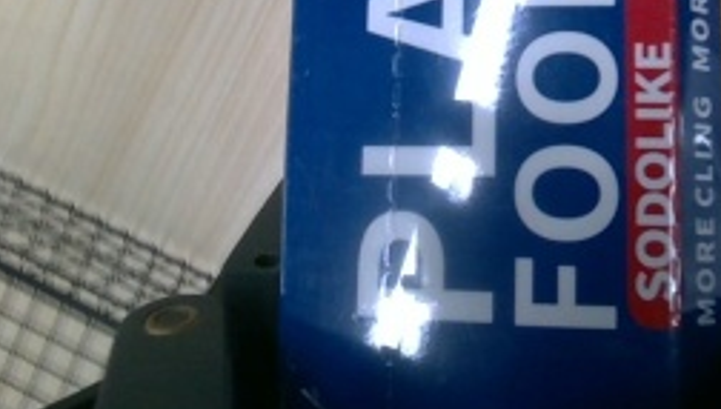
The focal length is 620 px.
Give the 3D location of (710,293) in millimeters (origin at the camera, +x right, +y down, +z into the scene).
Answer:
(39, 10, 65)

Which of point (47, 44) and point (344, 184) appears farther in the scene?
point (47, 44)

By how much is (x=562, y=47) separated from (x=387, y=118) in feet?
0.070

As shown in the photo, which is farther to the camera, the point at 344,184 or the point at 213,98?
the point at 213,98

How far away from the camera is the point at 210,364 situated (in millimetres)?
70

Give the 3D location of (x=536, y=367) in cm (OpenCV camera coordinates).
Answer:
(1.9, 1.8, 6.8)

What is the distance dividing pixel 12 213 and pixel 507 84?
0.857ft

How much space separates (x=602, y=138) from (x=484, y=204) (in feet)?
0.049

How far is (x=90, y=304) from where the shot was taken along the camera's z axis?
0.889 ft

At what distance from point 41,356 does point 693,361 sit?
0.274m

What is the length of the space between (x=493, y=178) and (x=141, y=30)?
22.7 centimetres

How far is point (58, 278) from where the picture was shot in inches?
10.75

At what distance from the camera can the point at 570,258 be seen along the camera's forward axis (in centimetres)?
6.6

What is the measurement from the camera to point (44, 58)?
0.268 m

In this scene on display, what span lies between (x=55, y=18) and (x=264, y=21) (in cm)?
8.8

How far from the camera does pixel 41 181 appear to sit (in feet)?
0.892

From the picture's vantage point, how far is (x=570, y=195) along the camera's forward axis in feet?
0.218

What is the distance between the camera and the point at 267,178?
25.3 cm

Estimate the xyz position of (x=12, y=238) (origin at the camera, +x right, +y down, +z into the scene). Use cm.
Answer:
(-14.2, 1.4, 27.6)

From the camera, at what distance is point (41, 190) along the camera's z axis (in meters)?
0.272

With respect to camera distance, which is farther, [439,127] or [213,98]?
[213,98]
